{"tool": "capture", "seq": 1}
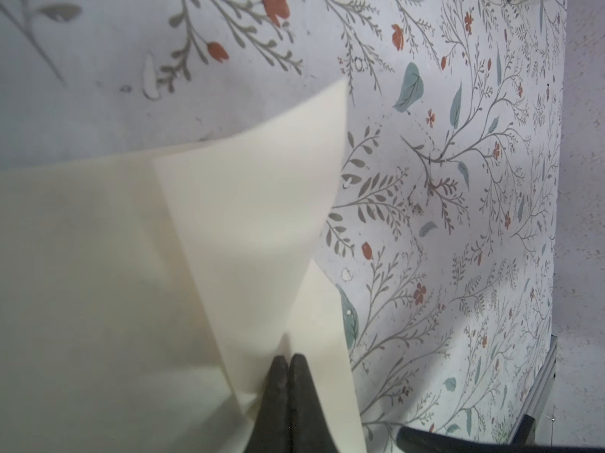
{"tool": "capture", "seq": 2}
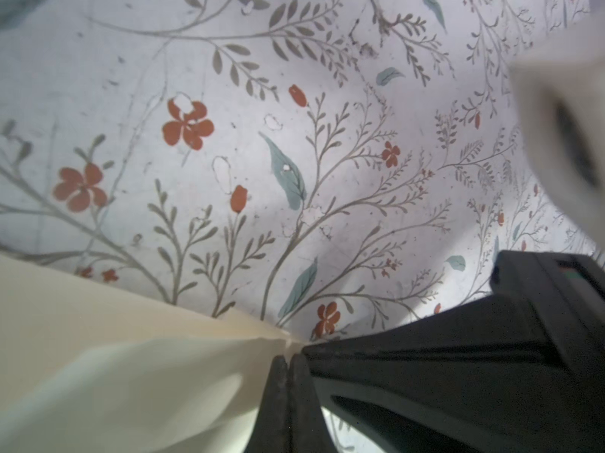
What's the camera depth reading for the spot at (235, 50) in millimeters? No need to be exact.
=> 93
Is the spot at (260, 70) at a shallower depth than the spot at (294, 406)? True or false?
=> False
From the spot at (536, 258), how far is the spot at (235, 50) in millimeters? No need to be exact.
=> 135
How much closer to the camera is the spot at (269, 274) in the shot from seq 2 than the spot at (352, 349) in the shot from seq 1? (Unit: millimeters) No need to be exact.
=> 23
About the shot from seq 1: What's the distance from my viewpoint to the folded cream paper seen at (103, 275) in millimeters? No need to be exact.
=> 62
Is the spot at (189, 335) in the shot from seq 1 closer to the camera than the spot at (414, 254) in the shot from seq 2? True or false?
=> True
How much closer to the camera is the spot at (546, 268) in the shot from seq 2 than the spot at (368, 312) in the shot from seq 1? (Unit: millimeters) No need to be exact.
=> 37
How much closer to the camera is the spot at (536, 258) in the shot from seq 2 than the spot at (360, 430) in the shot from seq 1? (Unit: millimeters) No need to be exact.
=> 34
